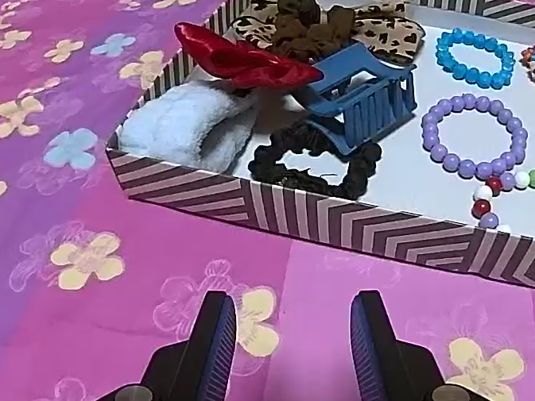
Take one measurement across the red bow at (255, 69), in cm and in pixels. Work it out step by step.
Actual size: about 6.7 cm
Endpoints: (179, 42), (300, 86)
Size in pixels = sqrt((300 - 179)^2 + (86 - 42)^2) = 129 px
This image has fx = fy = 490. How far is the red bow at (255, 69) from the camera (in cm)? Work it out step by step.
Depth = focal length * actual size / size in pixels = 490 * 6.7 / 129 = 25.4 cm
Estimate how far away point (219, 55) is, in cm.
23.6
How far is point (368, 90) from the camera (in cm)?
25.3
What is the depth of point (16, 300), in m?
0.219
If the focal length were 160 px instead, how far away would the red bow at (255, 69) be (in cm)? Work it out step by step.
Depth = focal length * actual size / size in pixels = 160 * 6.7 / 129 = 8.3 cm
